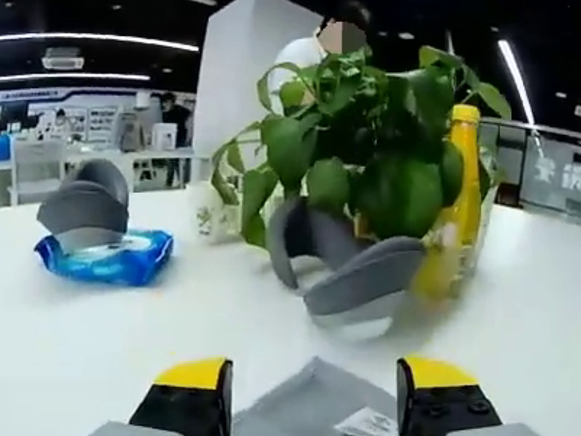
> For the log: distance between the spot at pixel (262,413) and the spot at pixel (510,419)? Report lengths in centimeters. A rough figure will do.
16 cm
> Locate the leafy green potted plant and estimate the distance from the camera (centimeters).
(360,151), 29 cm
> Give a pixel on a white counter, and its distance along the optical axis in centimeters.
(570,346), 18 cm
